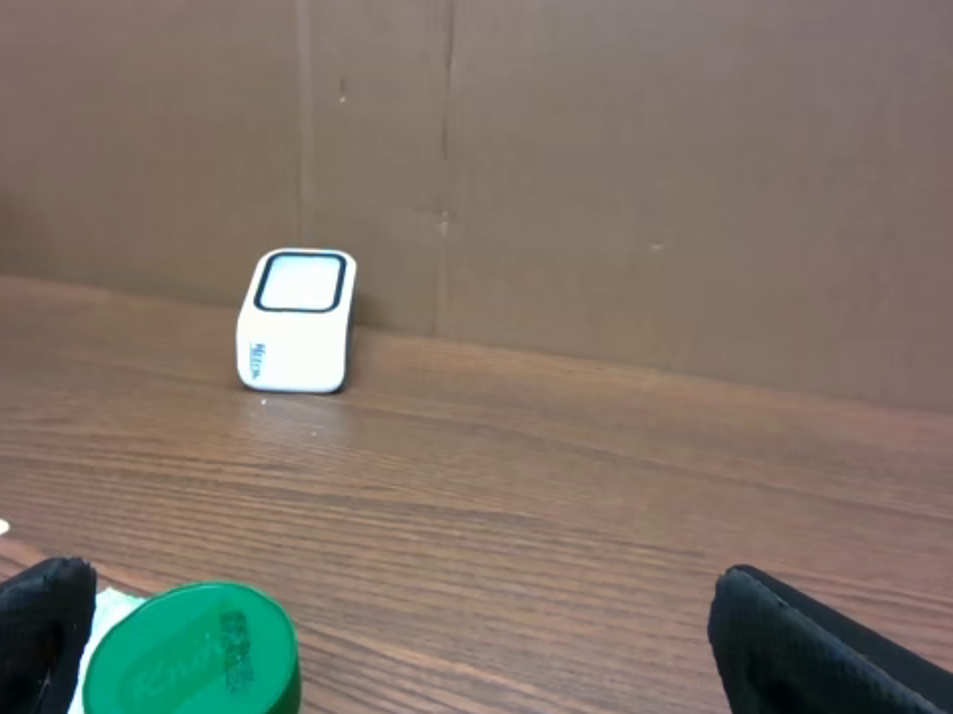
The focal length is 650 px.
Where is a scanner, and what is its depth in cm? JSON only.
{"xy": [298, 319], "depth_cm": 52.4}
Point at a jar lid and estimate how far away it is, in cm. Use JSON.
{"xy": [188, 655], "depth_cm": 20.8}
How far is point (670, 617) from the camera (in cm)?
33.4
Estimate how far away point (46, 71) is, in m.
0.682
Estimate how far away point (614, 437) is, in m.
0.494
